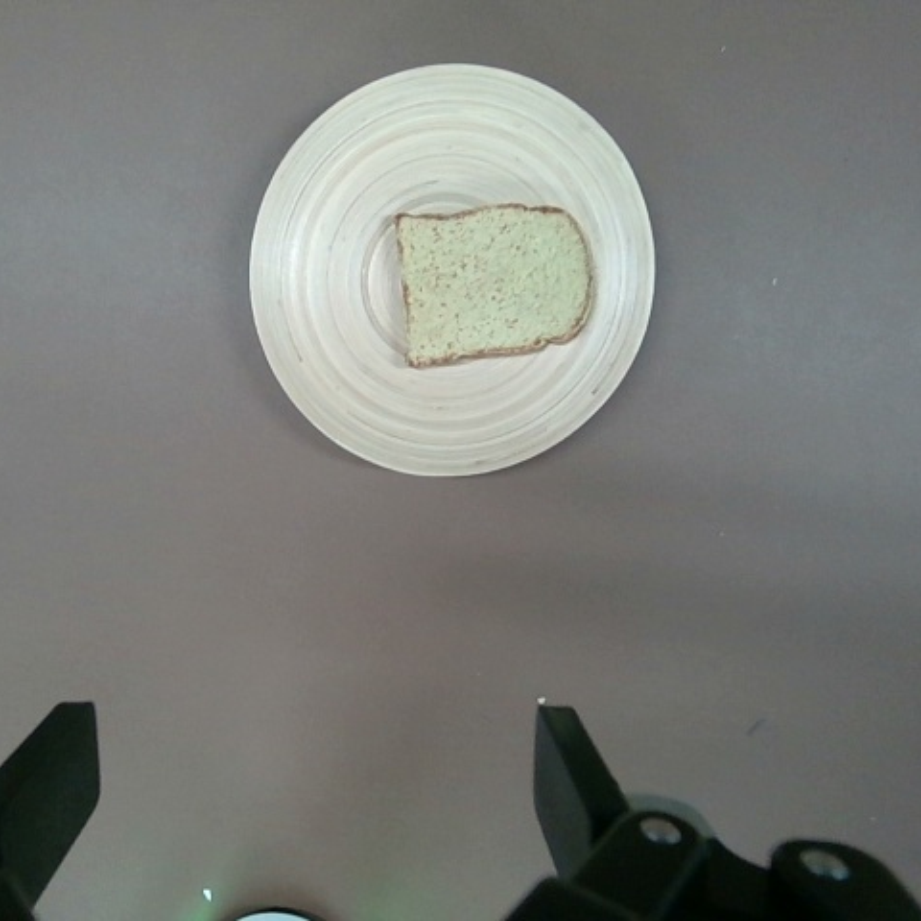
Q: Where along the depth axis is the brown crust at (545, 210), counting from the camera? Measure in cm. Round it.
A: Approximately 55 cm
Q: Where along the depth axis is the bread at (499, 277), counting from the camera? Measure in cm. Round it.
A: Approximately 57 cm
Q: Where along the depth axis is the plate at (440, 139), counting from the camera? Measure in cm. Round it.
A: Approximately 56 cm
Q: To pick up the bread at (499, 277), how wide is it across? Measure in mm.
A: Approximately 144 mm
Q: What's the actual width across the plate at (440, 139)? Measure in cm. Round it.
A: Approximately 31 cm
